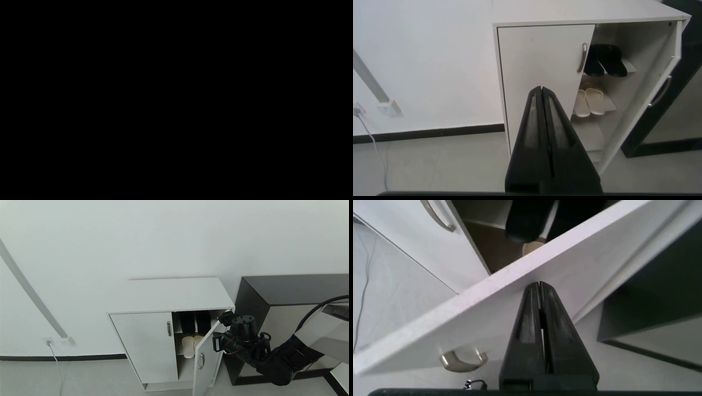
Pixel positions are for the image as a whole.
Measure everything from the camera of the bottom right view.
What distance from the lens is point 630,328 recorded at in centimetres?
56.7

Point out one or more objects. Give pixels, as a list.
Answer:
- door [582, 260]
